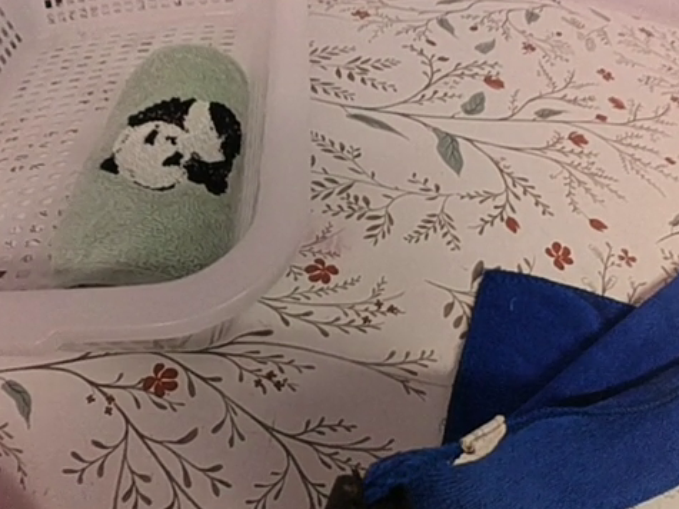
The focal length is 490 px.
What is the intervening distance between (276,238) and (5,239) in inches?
8.15

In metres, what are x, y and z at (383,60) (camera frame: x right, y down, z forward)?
(0.031, -0.140, 0.332)

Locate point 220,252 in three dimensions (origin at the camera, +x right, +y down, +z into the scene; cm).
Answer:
(-4.5, -0.1, 18.1)

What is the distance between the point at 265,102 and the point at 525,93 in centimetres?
24.2

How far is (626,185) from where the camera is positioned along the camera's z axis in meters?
0.278

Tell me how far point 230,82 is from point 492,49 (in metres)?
0.235

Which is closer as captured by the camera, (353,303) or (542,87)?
(353,303)

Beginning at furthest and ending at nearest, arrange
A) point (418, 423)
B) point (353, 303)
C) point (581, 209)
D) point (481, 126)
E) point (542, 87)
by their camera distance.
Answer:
1. point (542, 87)
2. point (481, 126)
3. point (581, 209)
4. point (353, 303)
5. point (418, 423)

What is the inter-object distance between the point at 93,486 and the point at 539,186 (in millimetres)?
280

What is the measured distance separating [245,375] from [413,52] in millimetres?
264

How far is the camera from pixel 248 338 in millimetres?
213

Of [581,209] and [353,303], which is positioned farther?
[581,209]

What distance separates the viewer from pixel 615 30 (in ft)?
1.313

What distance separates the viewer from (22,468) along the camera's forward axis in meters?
0.171

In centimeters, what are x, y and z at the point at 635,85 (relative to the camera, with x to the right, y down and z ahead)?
(25.3, -14.6, 34.7)

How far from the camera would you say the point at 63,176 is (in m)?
0.254

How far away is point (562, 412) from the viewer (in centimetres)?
18.0

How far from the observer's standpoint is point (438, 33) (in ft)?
1.177

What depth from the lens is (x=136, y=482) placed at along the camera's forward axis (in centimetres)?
17.4

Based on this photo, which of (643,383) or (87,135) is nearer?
(643,383)

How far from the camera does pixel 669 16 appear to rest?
0.447m

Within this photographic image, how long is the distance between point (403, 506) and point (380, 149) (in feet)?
0.753

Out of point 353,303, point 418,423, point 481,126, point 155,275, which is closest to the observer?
point 155,275
